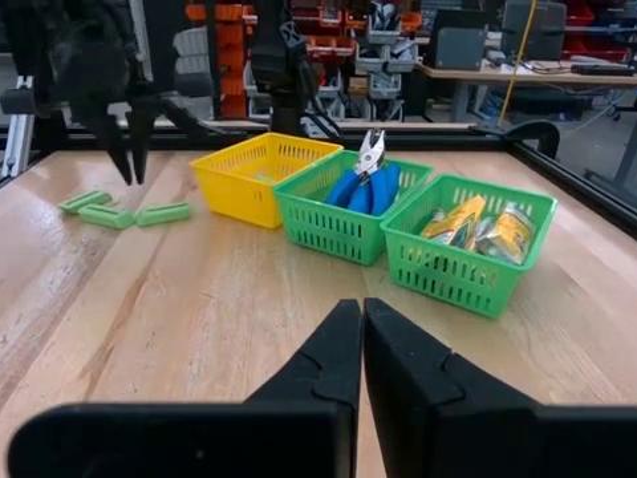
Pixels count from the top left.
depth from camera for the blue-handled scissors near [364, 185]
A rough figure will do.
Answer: 41cm
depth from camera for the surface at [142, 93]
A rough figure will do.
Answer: 39cm
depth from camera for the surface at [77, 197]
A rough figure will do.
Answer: 49cm
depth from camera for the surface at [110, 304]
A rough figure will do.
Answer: 33cm
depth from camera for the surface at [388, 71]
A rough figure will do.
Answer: 207cm
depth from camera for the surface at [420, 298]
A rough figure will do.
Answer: 35cm
